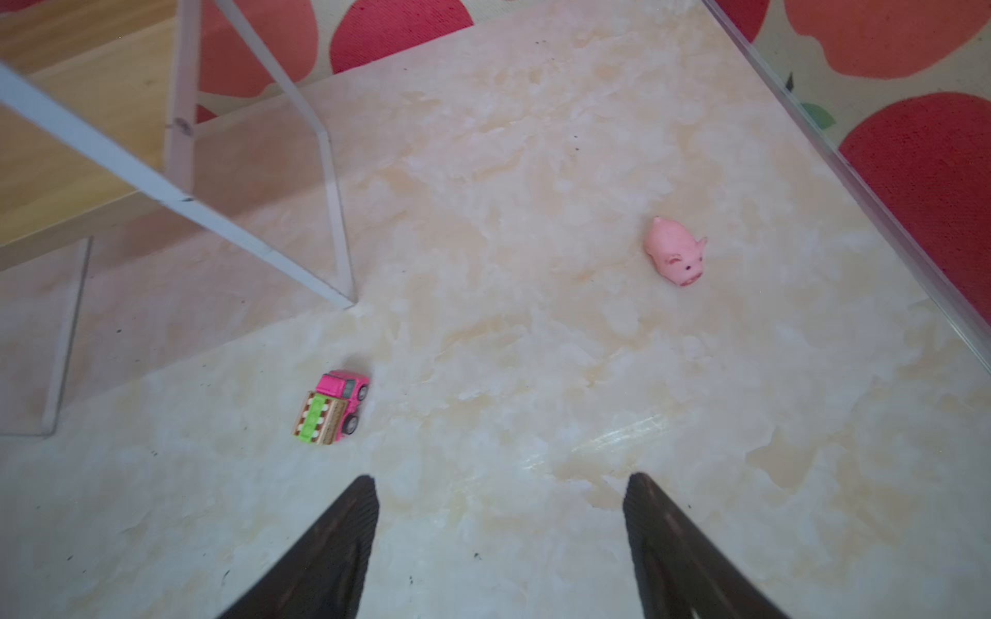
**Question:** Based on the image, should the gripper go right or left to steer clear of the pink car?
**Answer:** right

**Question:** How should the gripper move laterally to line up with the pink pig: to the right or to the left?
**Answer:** right

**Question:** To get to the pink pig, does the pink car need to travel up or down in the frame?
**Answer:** up

